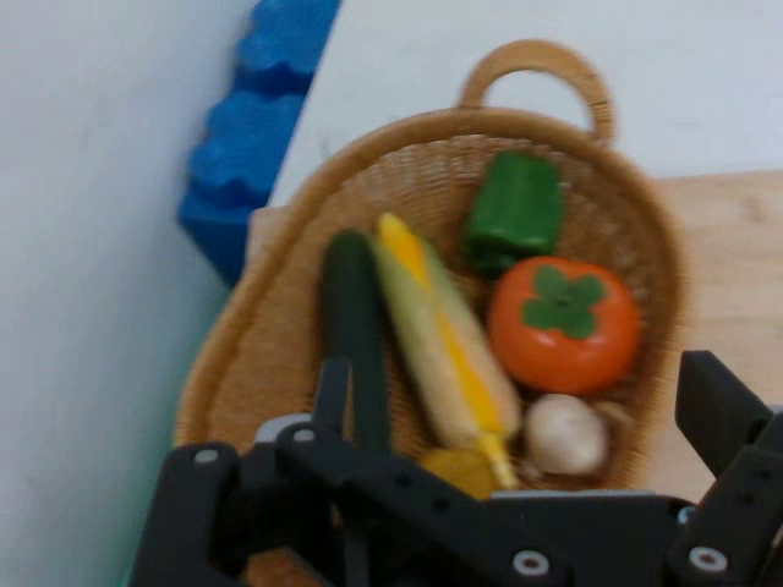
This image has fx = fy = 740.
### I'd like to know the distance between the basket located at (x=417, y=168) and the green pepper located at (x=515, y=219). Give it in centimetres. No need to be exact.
Estimated: 10cm.

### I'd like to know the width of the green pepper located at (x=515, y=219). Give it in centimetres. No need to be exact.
Something like 6cm.

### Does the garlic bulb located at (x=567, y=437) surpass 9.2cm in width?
No

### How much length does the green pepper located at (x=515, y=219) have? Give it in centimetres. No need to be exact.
Roughly 8cm.

